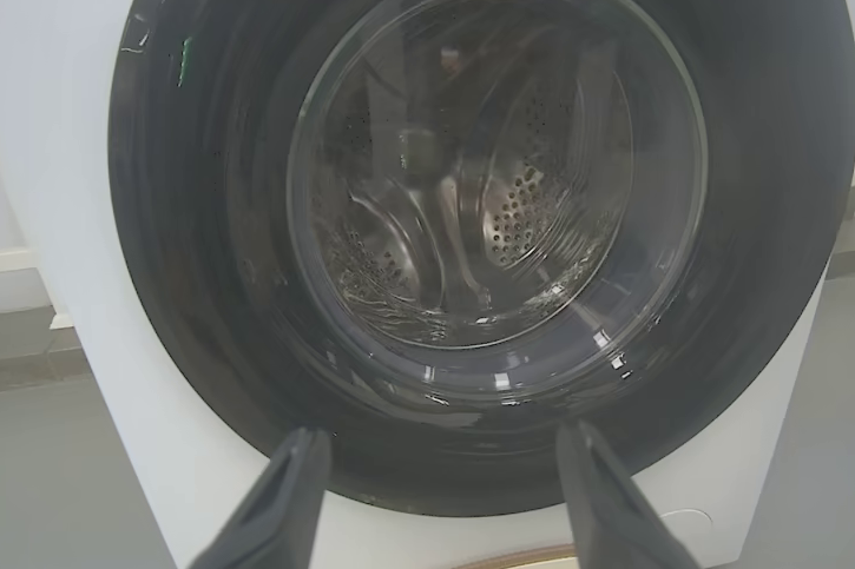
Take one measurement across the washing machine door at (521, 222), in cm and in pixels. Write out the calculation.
Physical span ≈ 47.2 cm
Opposite edges: (117, 222), (839, 222)
Apparent span = 839 − 117 = 722 px
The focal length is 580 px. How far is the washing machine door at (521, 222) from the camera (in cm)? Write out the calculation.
Depth = focal length × physical span ÷ apparent span = 580 × 47.2 ÷ 722 = 37.9 cm
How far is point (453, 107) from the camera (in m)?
0.413
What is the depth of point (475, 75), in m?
0.400
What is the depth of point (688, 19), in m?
0.353
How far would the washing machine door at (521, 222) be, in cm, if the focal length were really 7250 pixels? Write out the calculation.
Depth = focal length × physical span ÷ apparent span = 7250 × 47.2 ÷ 722 = 474.0 cm
